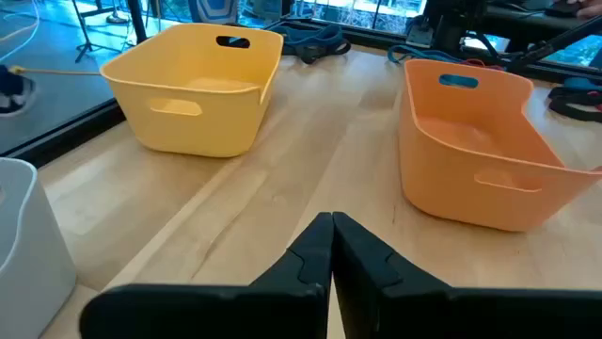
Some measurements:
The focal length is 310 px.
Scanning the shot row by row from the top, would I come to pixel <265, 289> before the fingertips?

no

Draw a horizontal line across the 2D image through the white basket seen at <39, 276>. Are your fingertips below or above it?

above

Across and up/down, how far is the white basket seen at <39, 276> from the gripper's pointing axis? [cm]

left 13.8 cm, down 4.2 cm

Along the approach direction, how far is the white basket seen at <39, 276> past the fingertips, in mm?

~23 mm

